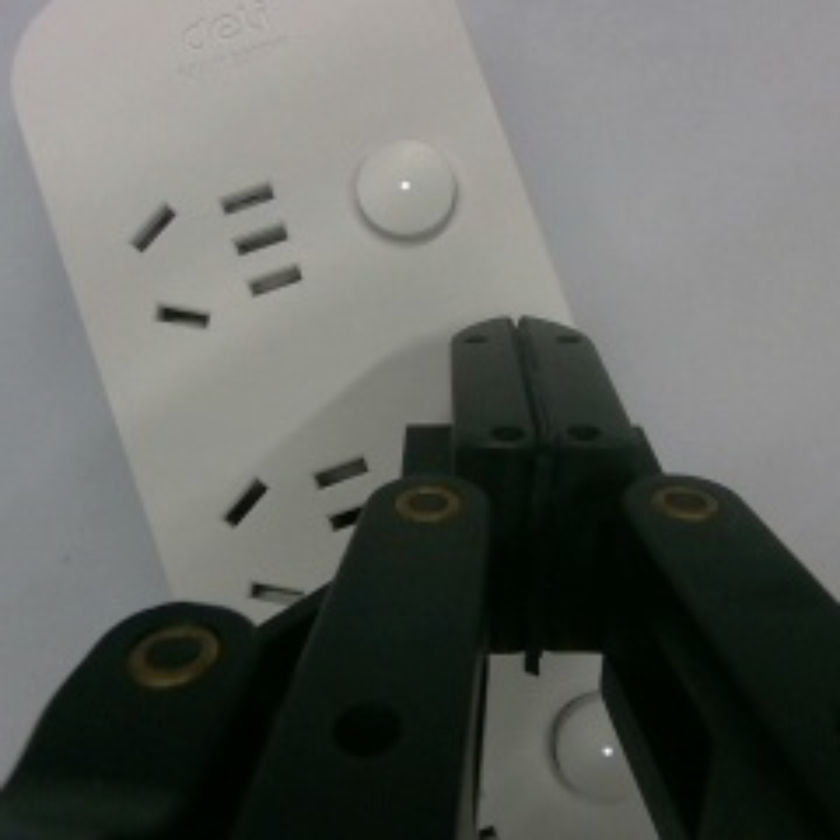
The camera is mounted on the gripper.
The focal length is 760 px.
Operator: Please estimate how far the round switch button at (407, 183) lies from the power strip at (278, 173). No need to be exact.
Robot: 0.02 m
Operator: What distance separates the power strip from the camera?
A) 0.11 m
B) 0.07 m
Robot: A) 0.11 m
